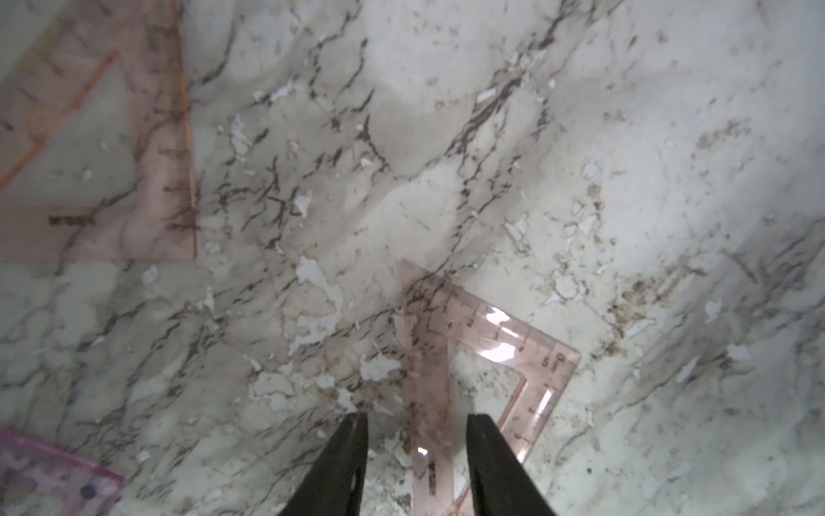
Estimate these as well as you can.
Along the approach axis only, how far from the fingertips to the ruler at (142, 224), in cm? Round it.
2 cm
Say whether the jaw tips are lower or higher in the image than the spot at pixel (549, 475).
higher
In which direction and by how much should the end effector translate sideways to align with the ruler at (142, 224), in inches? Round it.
left 3 in
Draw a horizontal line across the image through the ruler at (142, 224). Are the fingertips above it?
no
